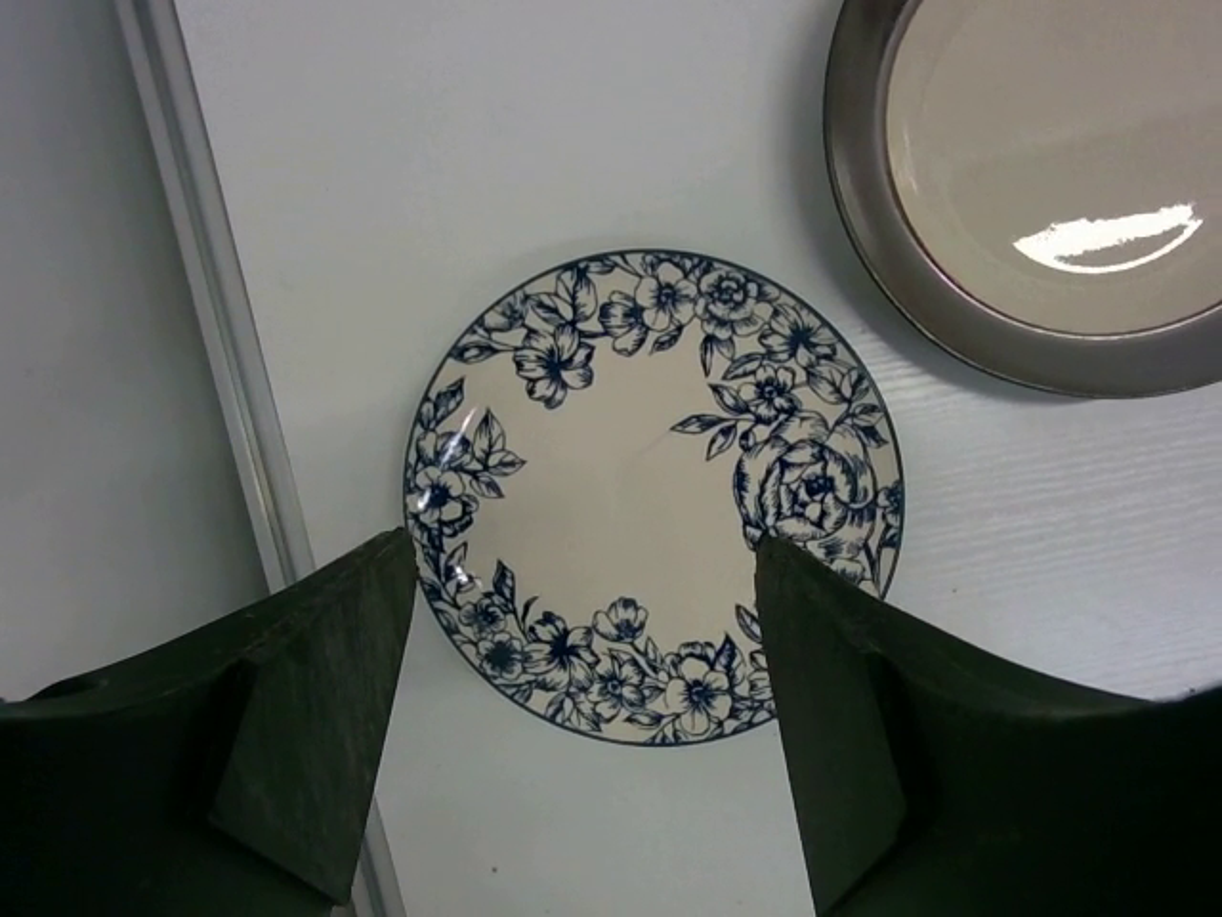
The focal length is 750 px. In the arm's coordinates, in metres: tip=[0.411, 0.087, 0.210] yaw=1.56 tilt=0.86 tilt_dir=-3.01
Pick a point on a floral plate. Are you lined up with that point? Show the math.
Floral plate: at (646, 411)
Going straight down, the gripper lands at: (670, 490)
Error right in the picture ~ -0.011 m
Error up in the picture ~ 0.036 m
Picture right, in the arm's axes = (cos(yaw), sin(yaw)) = (cos(1.56), sin(1.56)) = (0.011, 1.000)
Picture up, in the arm's axes = (-sin(yaw), cos(yaw)) = (-1.000, 0.011)
Move = error right * picture right + error up * picture up = -0.011 * (0.011, 1.000) + 0.036 * (-1.000, 0.011) = (-0.036, -0.011) m
Target = tip + move = (0.411, 0.087) + (-0.036, -0.011) = (0.375, 0.076) m
Length of the move = sqrt((-0.036)**2 + (-0.011)**2) = 0.038 m
Lined up (within 0.02 m)? 0.038 >= 0.02, so no
